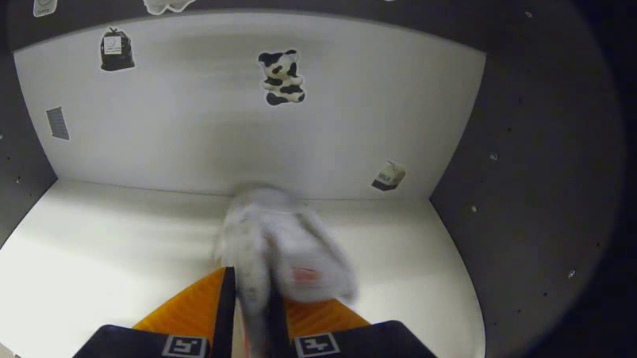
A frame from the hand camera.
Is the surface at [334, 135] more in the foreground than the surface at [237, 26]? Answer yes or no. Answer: No.
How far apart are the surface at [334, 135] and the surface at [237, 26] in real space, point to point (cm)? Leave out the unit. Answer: 13
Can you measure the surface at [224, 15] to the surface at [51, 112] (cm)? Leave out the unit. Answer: 22
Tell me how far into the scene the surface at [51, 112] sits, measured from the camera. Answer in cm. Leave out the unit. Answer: 14
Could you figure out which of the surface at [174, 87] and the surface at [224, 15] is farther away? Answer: surface at [174, 87]
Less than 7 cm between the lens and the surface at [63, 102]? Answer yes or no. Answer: No.
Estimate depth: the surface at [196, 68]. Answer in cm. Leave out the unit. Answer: 16
